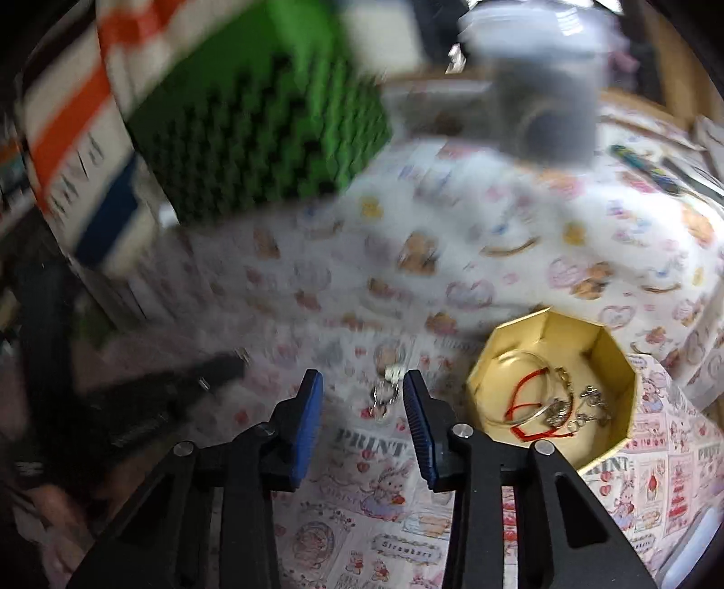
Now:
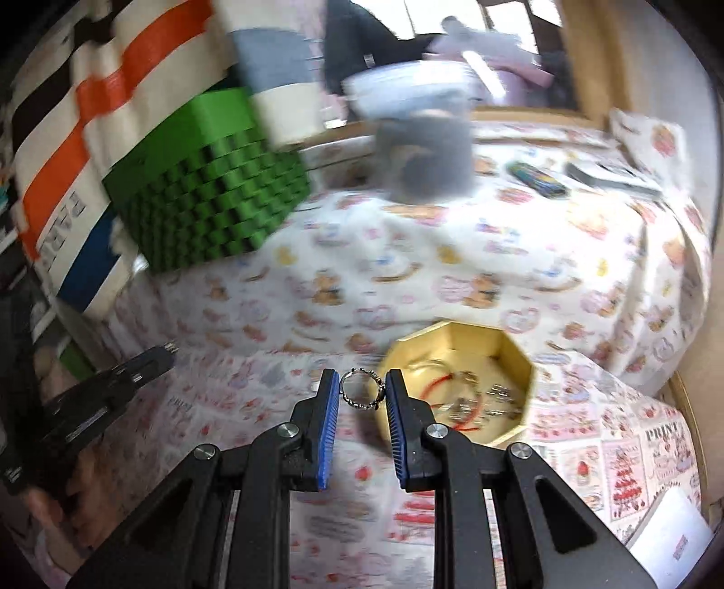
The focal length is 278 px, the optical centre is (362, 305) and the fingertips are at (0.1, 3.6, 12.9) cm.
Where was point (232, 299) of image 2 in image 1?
[285, 258]
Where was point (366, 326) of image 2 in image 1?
[454, 304]
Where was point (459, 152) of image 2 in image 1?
[587, 120]
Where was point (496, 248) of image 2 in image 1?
[622, 237]
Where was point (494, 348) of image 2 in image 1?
[587, 345]
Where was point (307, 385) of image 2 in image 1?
[372, 369]
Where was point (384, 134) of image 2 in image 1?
[507, 81]
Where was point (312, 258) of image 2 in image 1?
[405, 215]
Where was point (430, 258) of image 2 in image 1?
[553, 235]
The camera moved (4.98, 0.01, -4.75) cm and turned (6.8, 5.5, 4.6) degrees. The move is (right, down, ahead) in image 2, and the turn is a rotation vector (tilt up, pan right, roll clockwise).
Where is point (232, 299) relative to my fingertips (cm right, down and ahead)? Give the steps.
Match in image 1: (285, 258)
Lens distortion: too large to triangulate
Depth ≈ 28.3 cm
Right of the camera ≈ -14.2 cm
Down from the camera ≈ -0.7 cm
Offset = (right, down, depth) - fingertips = (-14.2, -0.7, 28.3) - (0.1, 3.6, 12.9) = (-14.3, -4.3, 15.4) cm
Would closing now pinch that exact spot? no
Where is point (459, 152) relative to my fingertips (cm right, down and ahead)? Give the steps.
Match in image 1: (587, 120)
Lens distortion: too large to triangulate
Depth ≈ 16.8 cm
Right of the camera ≈ 6.9 cm
Down from the camera ≈ -10.9 cm
Offset = (right, down, depth) - fingertips = (6.9, -10.9, 16.8) - (0.1, 3.6, 12.9) = (6.8, -14.5, 3.9) cm
Would closing now pinch that exact spot? no
